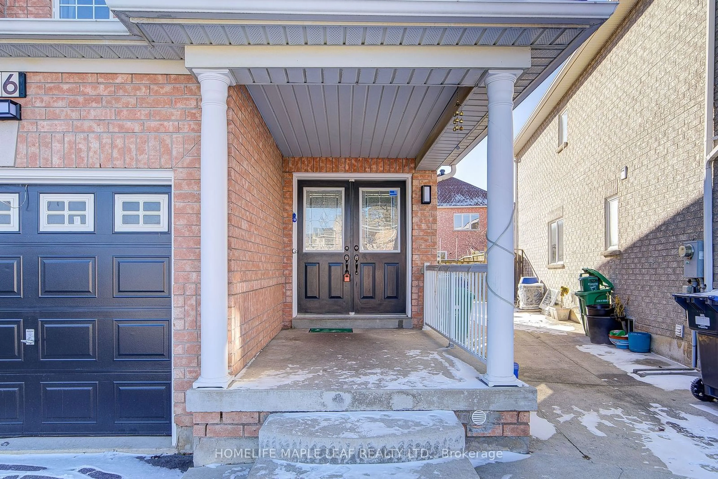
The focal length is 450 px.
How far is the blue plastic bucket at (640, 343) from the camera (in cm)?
601.2
